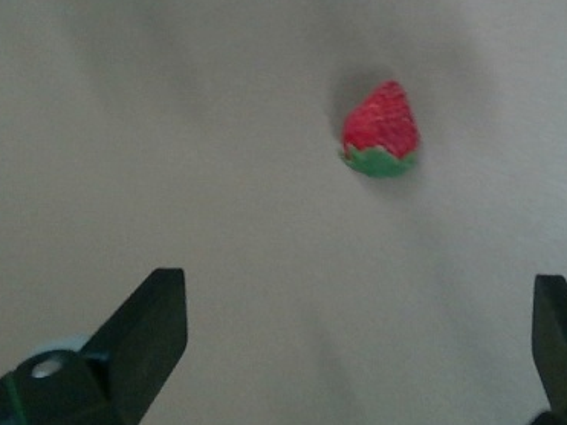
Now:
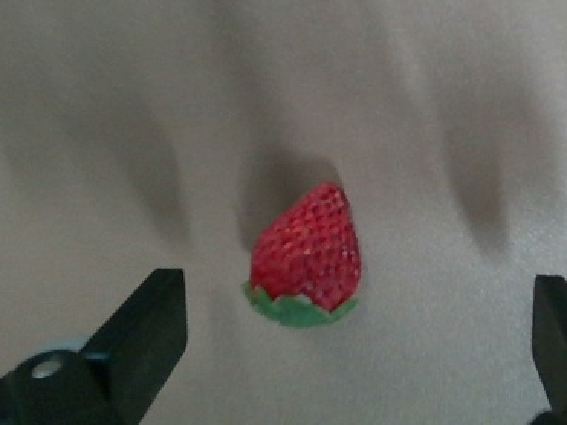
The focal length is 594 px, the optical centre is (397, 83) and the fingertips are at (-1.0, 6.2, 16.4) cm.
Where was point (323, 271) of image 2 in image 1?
[391, 131]
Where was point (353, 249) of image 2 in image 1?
[410, 120]
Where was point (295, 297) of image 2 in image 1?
[375, 147]
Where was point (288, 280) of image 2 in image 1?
[368, 137]
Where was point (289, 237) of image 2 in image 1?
[367, 110]
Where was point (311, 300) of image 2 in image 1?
[385, 149]
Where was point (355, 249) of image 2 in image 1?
[411, 120]
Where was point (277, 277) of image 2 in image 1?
[361, 136]
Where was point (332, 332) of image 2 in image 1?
[399, 190]
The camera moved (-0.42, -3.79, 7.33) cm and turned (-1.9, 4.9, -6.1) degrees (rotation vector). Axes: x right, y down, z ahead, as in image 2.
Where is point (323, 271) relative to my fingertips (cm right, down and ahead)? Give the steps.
Same point in image 1: (391, 131)
Lens distortion: small
Corrected for the turn = (391, 131) rotated by (1.9, -4.9, 6.1) degrees = (336, 108)
Shift in y = 108 - 271 = -163 px
Pixels from centre = 108 - 83 = 25 px
Depth = (focal length * move down - pixels from centre * move ahead) / shift = (594 * (-3.79) - 25 * 7.33) / (-163) = (-2251.26 - 183.25) / (-163) = -2434.51 / (-163) = 14.9 cm
Right of the camera = (x - centre x) * depth / focal length = (323 - 397) * 14.9 / 594 = -1.9 cm
Down from the camera = (y - centre y) * depth / focal length = (271 - 83) * 14.9 / 594 = 4.7 cm
From the fingertips = (right, down, depth) - fingertips = (-1.9, 4.7, 14.9) - (-1.0, 6.2, 16.4) = (-0.9, -1.5, -1.5) cm
Would closing now pinch that exact spot? maybe
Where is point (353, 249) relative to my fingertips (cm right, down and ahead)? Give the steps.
Same point in image 1: (410, 120)
Lens distortion: small
Corrected for the turn = (410, 120) rotated by (1.9, -4.9, 6.1) degrees = (356, 99)
Shift in y = 99 - 249 = -150 px
Pixels from centre = 99 - 83 = 16 px
Depth = (focal length * move down - pixels from centre * move ahead) / shift = (594 * (-3.79) - 16 * 7.33) / (-150) = (-2251.26 - 117.28) / (-150) = -2368.54 / (-150) = 15.8 cm
Right of the camera = (x - centre x) * depth / focal length = (353 - 397) * 15.8 / 594 = -1.2 cm
Down from the camera = (y - centre y) * depth / focal length = (249 - 83) * 15.8 / 594 = 4.4 cm
From the fingertips = (right, down, depth) - fingertips = (-1.2, 4.4, 15.8) - (-1.0, 6.2, 16.4) = (-0.2, -1.8, -0.6) cm
Would closing now pinch that exact spot? no
